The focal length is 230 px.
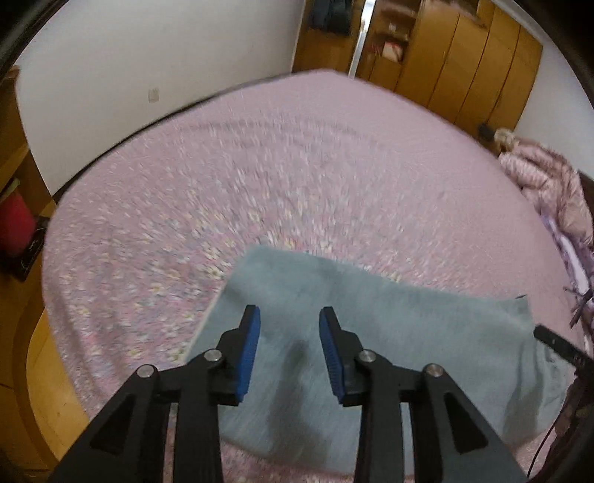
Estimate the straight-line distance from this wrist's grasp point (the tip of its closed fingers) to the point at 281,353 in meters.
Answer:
0.030

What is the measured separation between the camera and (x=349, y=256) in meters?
0.191

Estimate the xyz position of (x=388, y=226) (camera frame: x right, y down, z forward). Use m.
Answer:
(0.105, -0.028, 0.227)

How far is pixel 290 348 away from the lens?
0.137m

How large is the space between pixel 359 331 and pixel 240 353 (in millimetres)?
99

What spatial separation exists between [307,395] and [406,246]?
0.173 metres

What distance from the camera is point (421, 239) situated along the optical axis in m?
0.230

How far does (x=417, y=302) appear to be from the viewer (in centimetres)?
17.0

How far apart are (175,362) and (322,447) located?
0.108 m

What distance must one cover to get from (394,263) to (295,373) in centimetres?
13.3

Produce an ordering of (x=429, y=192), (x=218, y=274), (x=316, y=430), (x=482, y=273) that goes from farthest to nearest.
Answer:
1. (x=429, y=192)
2. (x=482, y=273)
3. (x=218, y=274)
4. (x=316, y=430)

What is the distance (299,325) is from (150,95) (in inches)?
56.49

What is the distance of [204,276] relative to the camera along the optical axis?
15.5 cm

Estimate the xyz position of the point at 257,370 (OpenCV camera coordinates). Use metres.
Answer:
(-0.020, 0.073, 0.126)

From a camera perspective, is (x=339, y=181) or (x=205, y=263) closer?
(x=205, y=263)

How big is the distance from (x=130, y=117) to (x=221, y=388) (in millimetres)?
1410

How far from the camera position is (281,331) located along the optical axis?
142 millimetres

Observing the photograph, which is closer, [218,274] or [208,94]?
[218,274]

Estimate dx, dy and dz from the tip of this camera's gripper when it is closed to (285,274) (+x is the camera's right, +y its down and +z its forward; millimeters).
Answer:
(-3, -18, 36)

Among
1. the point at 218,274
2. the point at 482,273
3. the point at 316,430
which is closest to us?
the point at 316,430

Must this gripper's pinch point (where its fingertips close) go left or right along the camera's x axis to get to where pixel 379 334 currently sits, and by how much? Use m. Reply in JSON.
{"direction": "right", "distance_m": 0.066}

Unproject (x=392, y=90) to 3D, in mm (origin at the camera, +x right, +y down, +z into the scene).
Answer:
(977, -1543, 1618)

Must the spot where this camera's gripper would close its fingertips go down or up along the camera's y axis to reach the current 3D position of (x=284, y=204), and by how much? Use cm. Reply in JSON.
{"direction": "up", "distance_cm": 7.9}

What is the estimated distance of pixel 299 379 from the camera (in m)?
0.126

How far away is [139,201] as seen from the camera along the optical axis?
0.592 feet

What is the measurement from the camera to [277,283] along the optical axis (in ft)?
0.530

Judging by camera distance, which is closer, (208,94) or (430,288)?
(430,288)
